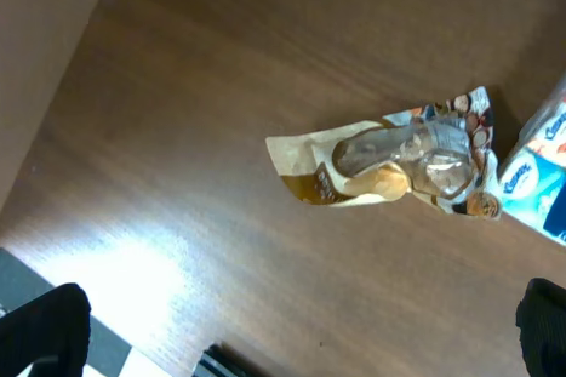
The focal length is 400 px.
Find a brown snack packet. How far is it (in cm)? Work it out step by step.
Pixel: (416, 152)
Endpoints: (299, 197), (492, 151)
Size in the image = sqrt((492 - 299)^2 + (197 - 151)^2) = 198 px
Actual size: about 17.9 cm
Depth = focal length * actual size / size in the image = 400 * 17.9 / 198 = 36.2 cm
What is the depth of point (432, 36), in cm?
40.9
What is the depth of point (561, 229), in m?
0.32
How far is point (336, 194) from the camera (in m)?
0.37
